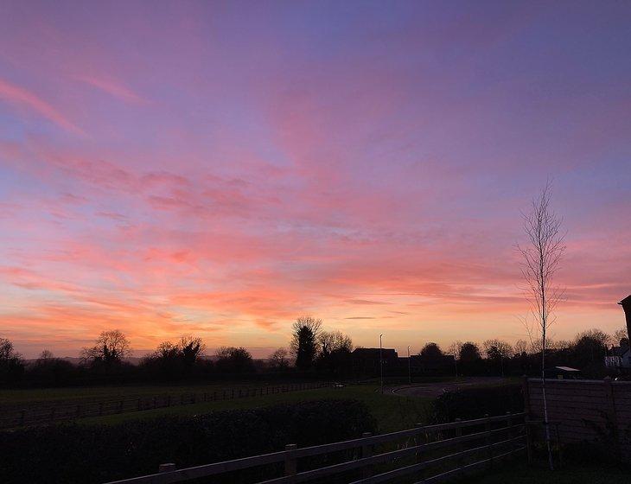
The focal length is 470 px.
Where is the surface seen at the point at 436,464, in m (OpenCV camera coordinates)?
(2.41, 4.45, 9.38)

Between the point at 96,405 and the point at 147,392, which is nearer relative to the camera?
the point at 96,405

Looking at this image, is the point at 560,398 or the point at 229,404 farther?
the point at 229,404

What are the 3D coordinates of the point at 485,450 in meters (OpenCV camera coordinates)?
(4.26, 5.24, 11.77)

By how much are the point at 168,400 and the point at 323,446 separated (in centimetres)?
4444

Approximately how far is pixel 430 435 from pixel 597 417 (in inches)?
230

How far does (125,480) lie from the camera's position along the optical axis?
4320mm

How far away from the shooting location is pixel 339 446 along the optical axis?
7.24 meters

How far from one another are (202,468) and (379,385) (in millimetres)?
78204

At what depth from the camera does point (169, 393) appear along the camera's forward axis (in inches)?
2579

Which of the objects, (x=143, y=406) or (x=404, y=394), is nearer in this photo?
(x=143, y=406)

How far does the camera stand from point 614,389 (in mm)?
12312

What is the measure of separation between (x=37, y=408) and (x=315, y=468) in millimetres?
34804

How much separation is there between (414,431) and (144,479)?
5866 millimetres

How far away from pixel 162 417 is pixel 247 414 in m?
1.80

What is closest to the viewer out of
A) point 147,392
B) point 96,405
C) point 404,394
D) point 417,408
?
point 417,408

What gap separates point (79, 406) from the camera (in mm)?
36438

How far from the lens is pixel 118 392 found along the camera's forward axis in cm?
7238

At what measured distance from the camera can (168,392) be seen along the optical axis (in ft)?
224

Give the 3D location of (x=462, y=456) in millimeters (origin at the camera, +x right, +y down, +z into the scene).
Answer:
(3228, 4705, 10273)

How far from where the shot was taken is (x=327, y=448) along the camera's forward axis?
7055mm

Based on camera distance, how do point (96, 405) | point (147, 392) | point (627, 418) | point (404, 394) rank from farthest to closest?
point (147, 392), point (404, 394), point (96, 405), point (627, 418)

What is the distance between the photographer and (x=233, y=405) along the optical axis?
4409 cm
